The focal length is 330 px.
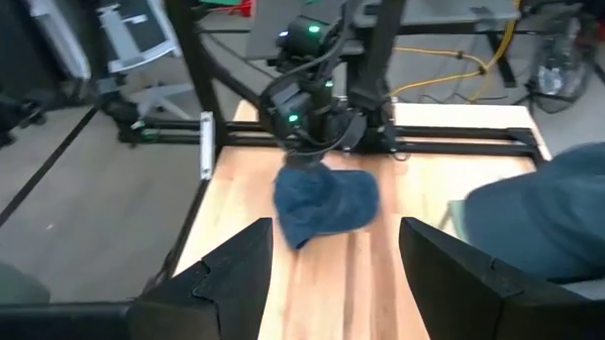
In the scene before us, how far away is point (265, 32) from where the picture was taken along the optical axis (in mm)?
1078

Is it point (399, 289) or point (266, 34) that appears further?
point (266, 34)

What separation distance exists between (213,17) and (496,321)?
3.646 m

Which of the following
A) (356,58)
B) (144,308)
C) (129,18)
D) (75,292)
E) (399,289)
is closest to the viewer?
(144,308)

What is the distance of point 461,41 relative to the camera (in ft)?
8.948

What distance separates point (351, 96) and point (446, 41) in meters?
2.504

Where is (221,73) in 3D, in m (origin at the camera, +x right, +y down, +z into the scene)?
(-0.165, -0.199, 0.678)

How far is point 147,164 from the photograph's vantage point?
2059 millimetres

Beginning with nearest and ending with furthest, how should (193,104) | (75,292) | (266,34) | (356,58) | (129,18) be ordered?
(356,58), (266,34), (75,292), (129,18), (193,104)

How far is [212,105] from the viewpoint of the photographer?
74.4cm

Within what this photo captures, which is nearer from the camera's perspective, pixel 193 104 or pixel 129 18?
pixel 129 18

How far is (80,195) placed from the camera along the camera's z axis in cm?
193.5

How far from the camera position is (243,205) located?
70.9cm

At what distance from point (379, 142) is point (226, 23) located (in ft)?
9.365

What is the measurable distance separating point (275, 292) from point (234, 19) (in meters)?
3.138

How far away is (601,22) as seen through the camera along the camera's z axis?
8.347 feet

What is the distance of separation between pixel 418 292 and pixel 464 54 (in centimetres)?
294.6

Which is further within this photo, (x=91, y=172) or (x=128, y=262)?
(x=91, y=172)

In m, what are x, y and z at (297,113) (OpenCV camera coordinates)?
(-0.007, -0.082, 0.475)

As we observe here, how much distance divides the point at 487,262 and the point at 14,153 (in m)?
2.941

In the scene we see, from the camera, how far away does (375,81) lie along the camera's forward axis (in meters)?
0.676

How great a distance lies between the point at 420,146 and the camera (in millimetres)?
768

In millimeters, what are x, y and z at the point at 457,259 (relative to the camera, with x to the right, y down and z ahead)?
(35, 20, 73)
